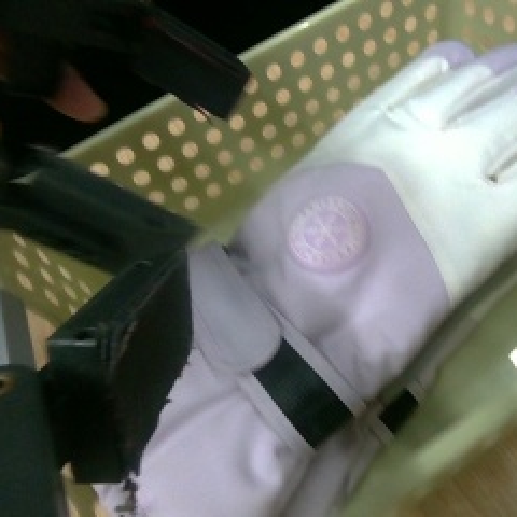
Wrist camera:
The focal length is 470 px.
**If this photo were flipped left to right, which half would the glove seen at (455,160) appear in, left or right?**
Left

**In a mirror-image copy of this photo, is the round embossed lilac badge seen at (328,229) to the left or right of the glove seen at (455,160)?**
Right

